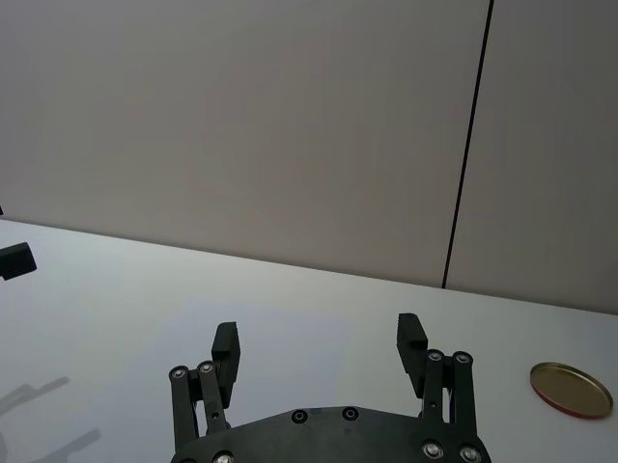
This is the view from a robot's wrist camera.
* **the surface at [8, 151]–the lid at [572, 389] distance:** 930 mm
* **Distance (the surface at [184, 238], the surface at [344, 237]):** 279 mm
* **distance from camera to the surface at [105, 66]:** 587 mm
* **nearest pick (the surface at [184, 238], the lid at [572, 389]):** the lid at [572, 389]
